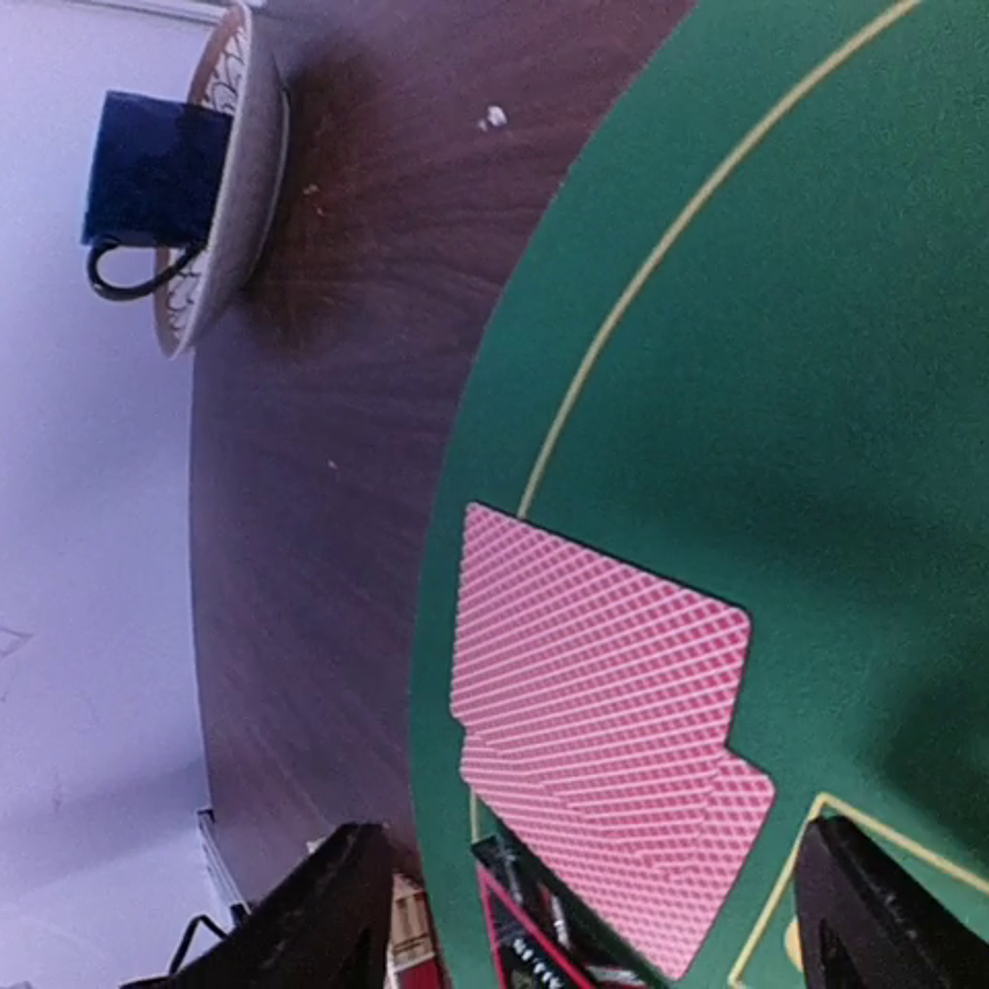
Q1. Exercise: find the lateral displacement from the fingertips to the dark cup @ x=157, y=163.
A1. From here, 8.9 inches left.

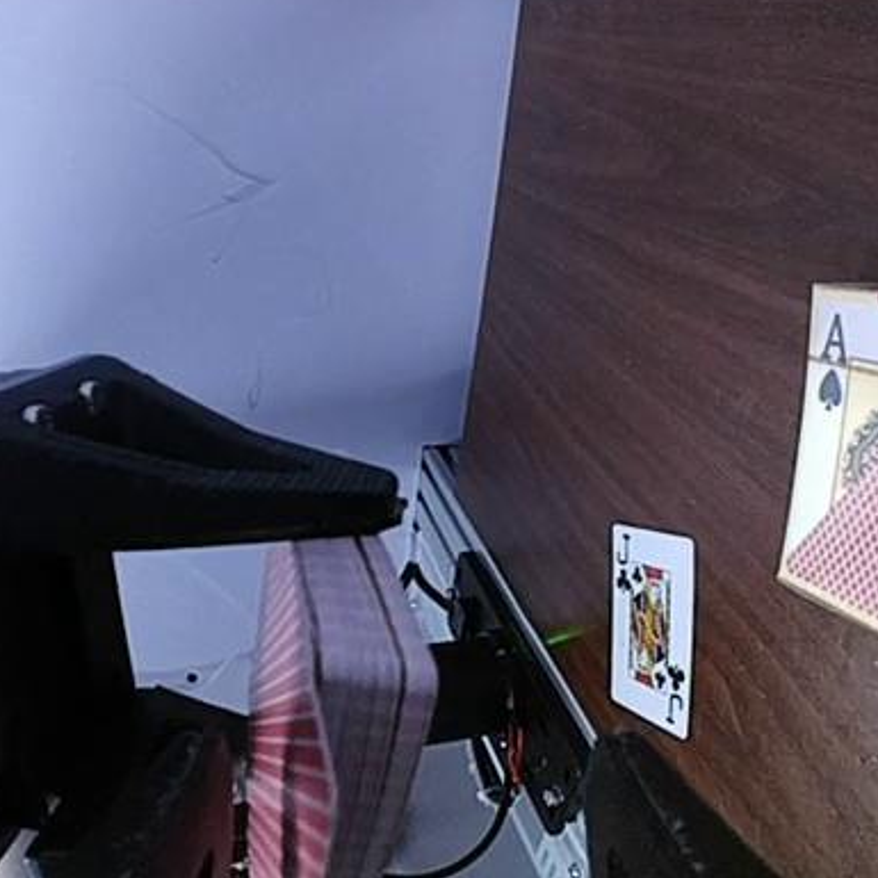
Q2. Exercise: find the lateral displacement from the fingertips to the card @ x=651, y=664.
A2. From here, 4.4 inches right.

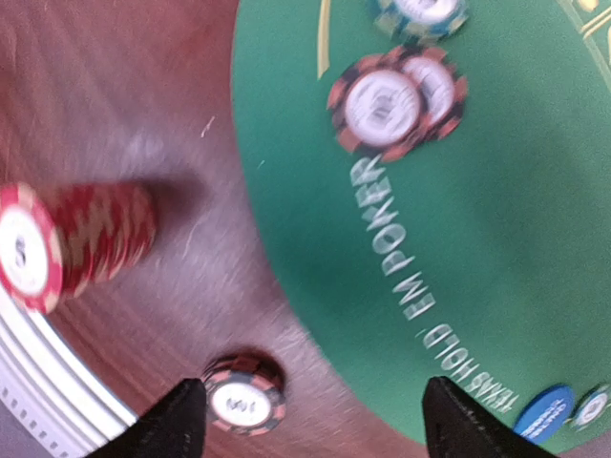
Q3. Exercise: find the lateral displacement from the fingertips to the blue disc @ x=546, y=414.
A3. From here, 5.7 inches right.

